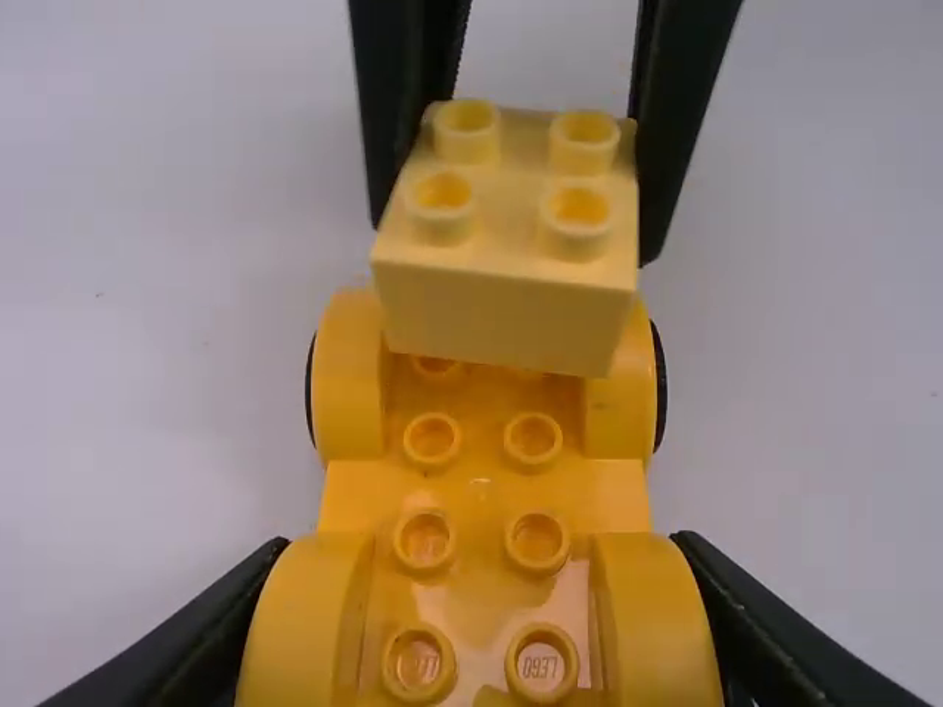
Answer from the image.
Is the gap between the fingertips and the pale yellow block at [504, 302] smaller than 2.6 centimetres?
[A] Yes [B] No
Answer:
B
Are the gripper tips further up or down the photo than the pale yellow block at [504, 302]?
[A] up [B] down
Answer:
B
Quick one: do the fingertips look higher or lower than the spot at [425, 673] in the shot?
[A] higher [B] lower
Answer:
A
